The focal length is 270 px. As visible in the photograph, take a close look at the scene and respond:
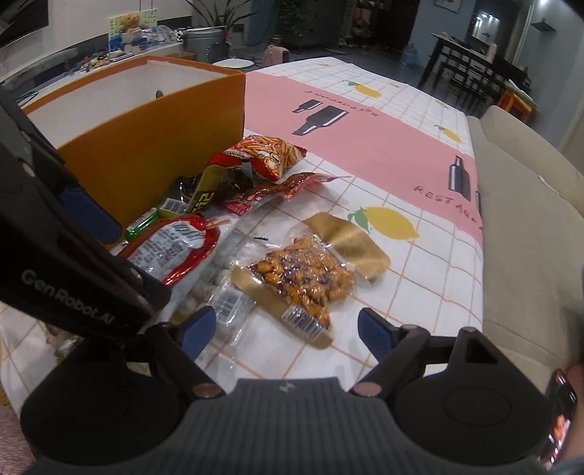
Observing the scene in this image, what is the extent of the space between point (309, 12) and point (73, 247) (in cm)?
331.8

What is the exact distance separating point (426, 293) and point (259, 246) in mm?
166

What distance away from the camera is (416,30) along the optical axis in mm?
3102

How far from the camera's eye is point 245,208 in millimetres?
229

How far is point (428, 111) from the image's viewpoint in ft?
2.040

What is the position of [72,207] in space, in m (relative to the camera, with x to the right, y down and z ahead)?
(-0.126, -0.023, 0.122)

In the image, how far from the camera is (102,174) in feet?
0.567

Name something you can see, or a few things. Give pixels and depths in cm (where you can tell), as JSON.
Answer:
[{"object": "beige sofa", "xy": [529, 219]}, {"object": "phone", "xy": [558, 413]}, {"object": "gold-edged nut packet", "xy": [303, 281], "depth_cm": 20.0}, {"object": "clear candy packet", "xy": [226, 292]}]

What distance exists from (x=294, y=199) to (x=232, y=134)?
0.333 ft

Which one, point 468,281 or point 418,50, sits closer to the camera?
point 468,281

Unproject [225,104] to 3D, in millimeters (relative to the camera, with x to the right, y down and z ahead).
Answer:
(-63, -145, 246)

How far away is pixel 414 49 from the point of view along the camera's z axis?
3.275 m

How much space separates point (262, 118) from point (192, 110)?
0.221m

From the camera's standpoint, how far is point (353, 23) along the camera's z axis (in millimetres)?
3399

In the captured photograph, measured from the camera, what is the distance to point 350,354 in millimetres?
193

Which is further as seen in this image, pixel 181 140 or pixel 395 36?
pixel 395 36

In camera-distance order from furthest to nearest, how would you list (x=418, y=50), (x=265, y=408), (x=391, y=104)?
(x=418, y=50)
(x=391, y=104)
(x=265, y=408)

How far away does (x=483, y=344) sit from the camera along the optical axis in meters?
0.070
